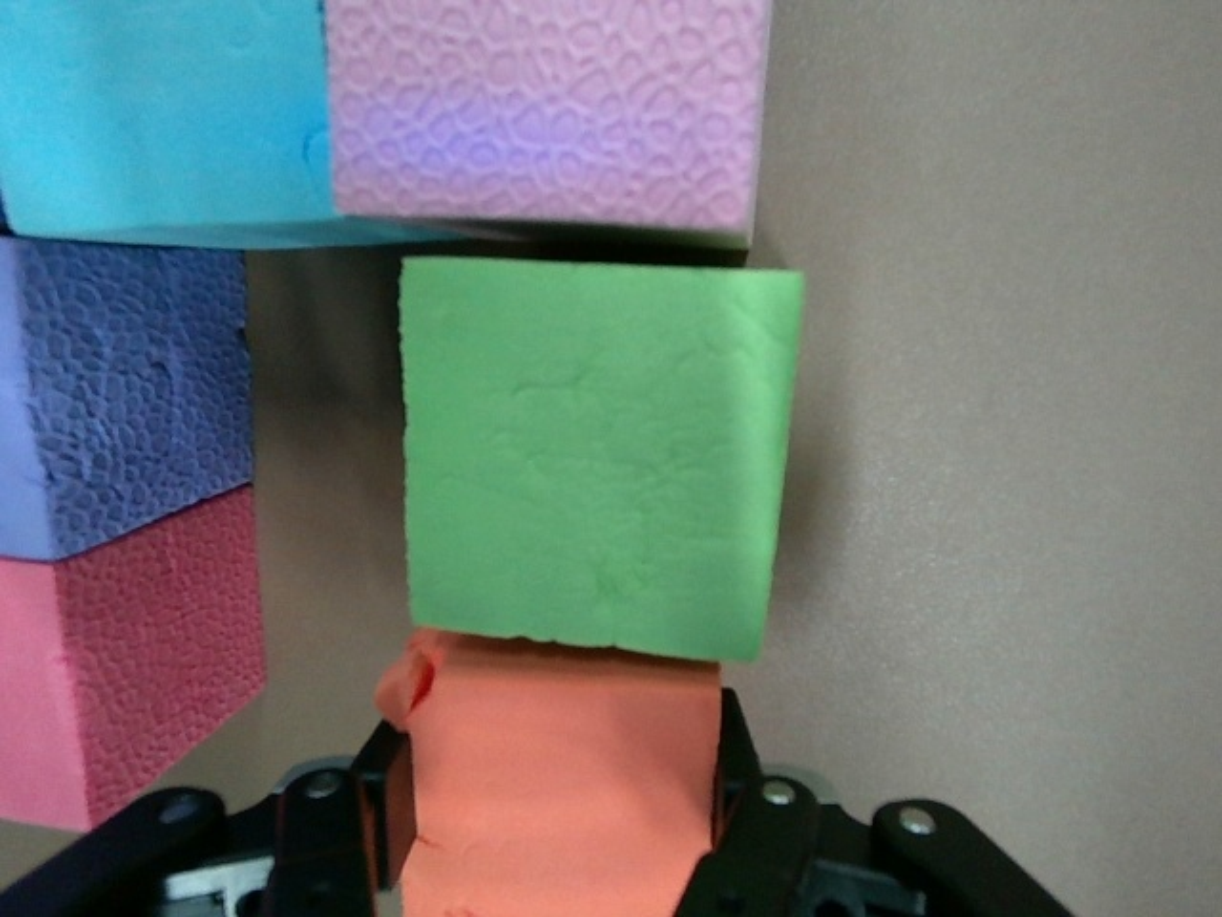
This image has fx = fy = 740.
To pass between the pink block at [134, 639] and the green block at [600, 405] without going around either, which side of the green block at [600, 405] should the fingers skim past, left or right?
Left
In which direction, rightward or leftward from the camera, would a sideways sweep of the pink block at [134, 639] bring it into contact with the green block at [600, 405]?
Rightward
